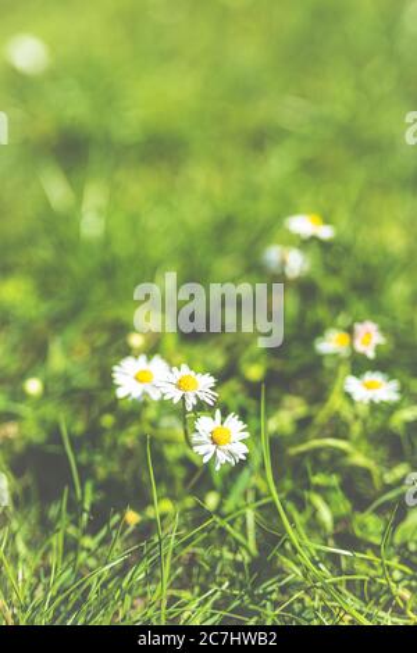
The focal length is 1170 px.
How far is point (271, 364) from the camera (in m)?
0.530
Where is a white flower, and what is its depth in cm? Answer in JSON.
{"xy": [220, 439], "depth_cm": 43.0}
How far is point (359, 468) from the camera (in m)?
0.483
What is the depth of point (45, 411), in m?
0.509
